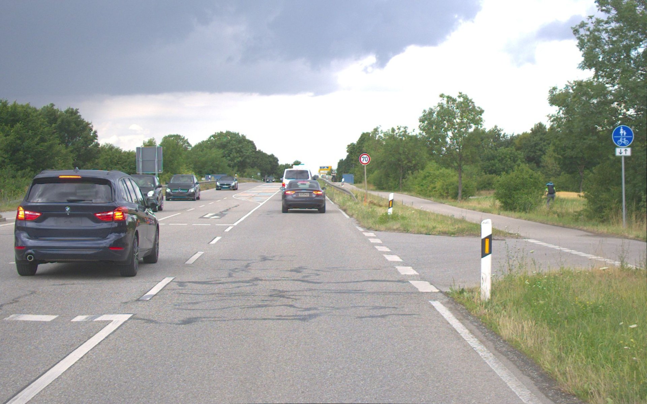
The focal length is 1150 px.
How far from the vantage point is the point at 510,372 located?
924 centimetres

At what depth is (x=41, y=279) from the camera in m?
17.1

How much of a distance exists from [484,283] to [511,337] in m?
6.01

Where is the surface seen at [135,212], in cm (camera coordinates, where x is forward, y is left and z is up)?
(1724, 277, -22)

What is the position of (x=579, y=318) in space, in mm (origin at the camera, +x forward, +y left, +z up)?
(10982, -2451, -1143)

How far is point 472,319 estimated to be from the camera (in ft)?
41.6

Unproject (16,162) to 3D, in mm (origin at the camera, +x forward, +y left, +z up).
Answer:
(72063, 19010, 2203)

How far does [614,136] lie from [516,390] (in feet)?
88.1

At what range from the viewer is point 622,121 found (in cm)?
3384

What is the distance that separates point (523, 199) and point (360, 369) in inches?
1705

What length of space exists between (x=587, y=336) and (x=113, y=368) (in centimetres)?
419

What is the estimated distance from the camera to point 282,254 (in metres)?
22.8

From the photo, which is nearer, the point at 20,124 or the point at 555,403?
the point at 555,403

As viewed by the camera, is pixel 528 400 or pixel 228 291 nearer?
pixel 528 400

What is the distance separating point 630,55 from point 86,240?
69.5 feet

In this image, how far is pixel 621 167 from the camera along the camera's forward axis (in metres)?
35.7

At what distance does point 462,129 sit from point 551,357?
59.9 meters

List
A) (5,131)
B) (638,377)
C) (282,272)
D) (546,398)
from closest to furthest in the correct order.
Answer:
1. (638,377)
2. (546,398)
3. (282,272)
4. (5,131)

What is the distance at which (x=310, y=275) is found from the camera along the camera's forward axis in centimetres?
1805

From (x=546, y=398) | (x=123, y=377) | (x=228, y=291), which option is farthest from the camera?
(x=228, y=291)

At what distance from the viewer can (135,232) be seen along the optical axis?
671 inches

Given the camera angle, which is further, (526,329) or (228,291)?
(228,291)

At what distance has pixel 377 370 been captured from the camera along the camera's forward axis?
9.34 meters
